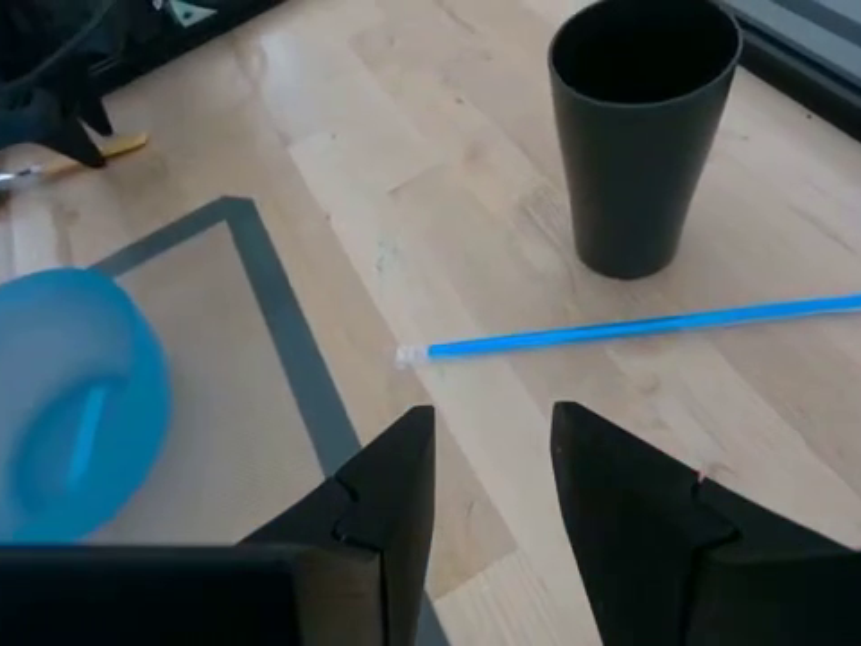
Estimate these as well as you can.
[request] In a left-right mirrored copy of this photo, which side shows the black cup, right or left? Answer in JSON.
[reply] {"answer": "left"}
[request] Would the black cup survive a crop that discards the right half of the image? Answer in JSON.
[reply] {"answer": "no"}
